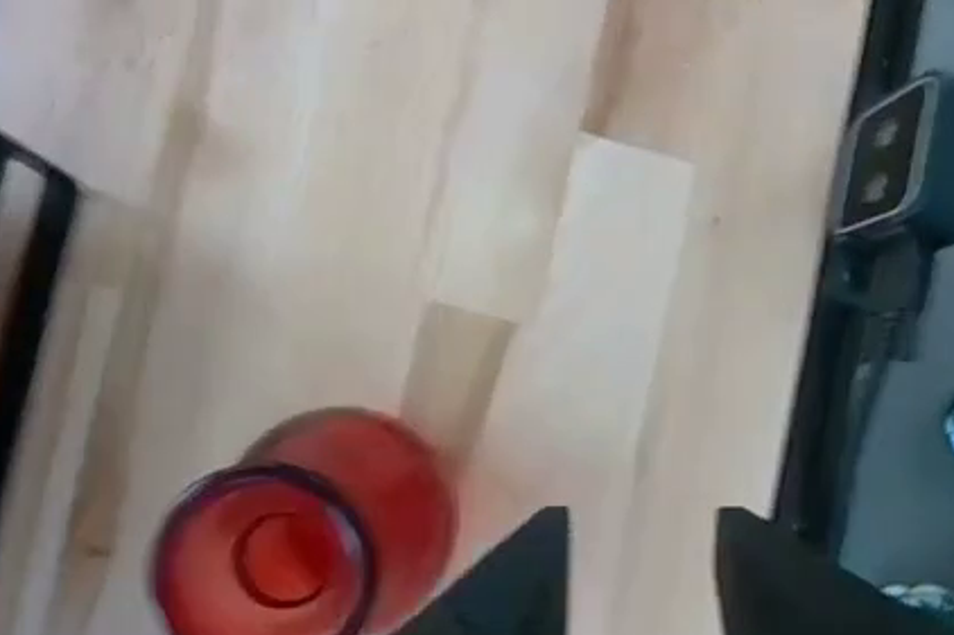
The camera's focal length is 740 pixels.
the round red vase at x=306, y=538 left or right of hand	left
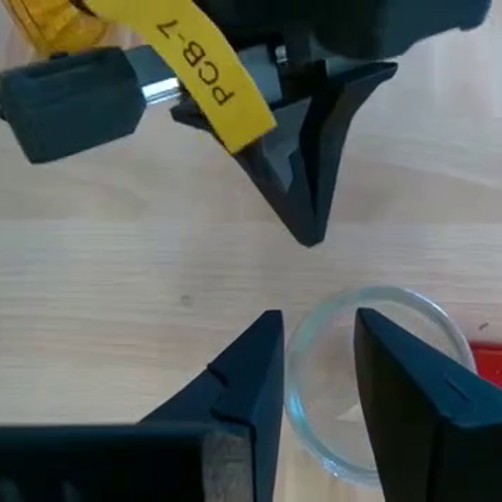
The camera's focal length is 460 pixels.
the yellow vase at x=60, y=28 left or right of hand	left
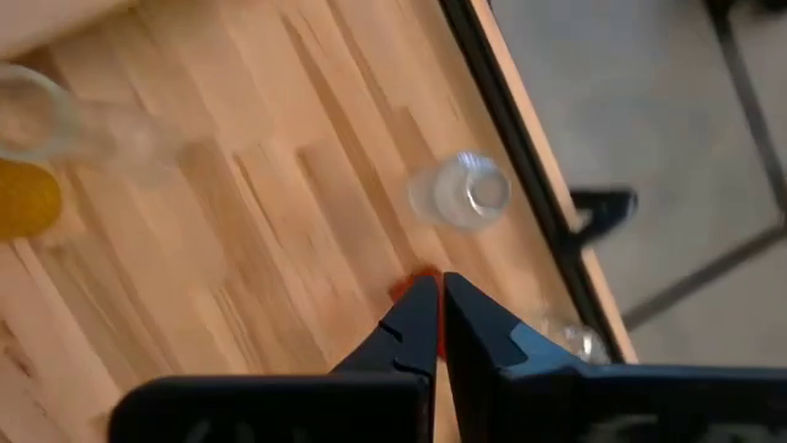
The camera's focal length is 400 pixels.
the yellow vase at x=31, y=198 left or right of hand	left
